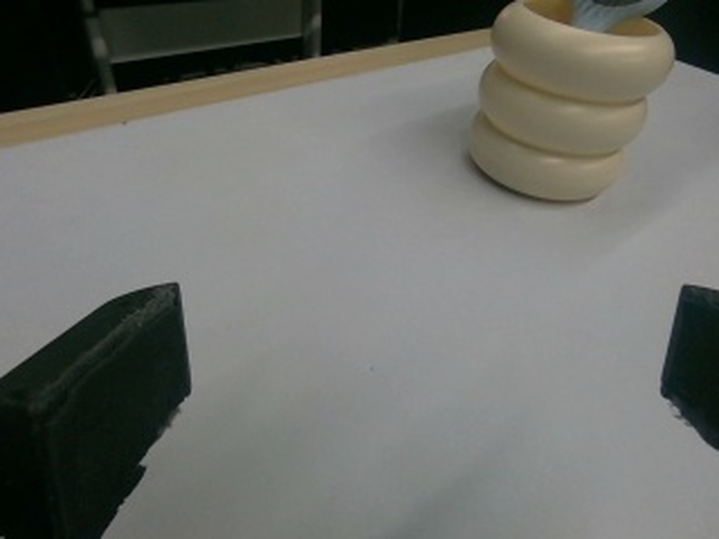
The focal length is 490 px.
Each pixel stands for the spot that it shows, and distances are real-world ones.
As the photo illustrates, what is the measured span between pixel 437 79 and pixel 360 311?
0.299 metres

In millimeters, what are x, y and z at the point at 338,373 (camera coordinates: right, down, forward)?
(-8, 42, 198)

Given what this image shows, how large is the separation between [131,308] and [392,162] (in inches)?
10.50

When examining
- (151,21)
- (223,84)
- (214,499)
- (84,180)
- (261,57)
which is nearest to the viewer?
(214,499)

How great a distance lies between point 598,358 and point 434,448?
0.093 m

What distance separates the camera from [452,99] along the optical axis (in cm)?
41.1

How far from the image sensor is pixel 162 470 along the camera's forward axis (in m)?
0.163

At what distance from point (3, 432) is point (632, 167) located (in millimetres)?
397

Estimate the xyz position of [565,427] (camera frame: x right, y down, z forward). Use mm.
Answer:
(81, 62, 187)

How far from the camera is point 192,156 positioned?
309 millimetres

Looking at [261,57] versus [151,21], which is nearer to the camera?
[151,21]

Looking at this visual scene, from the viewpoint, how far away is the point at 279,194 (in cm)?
28.8

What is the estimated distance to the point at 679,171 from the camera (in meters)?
0.355

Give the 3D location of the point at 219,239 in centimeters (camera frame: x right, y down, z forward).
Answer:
(-7.1, -1.5, 25.3)

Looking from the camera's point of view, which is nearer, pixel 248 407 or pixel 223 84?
pixel 248 407

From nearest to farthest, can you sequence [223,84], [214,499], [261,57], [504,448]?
[214,499] → [504,448] → [223,84] → [261,57]

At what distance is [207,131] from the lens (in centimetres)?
33.4

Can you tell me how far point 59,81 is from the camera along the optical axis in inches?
48.84

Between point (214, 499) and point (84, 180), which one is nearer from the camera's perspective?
point (214, 499)

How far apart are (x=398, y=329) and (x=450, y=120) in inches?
8.85

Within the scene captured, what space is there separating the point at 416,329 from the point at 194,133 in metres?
0.210

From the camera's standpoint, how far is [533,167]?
287 millimetres

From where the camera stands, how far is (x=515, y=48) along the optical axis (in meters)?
0.262
